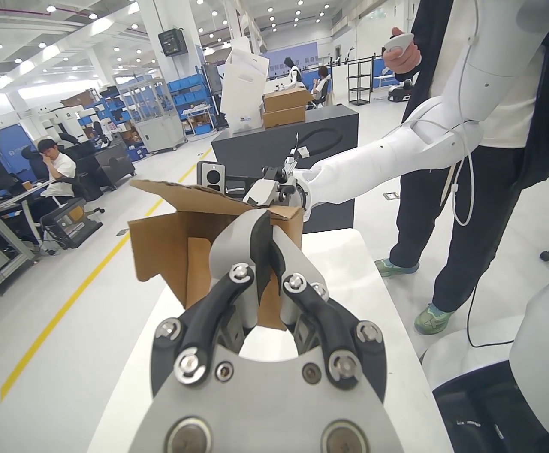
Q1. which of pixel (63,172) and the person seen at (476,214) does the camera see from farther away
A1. pixel (63,172)

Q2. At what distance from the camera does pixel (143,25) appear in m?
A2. approximately 4.85 metres

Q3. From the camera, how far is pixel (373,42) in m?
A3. approximately 5.09 metres

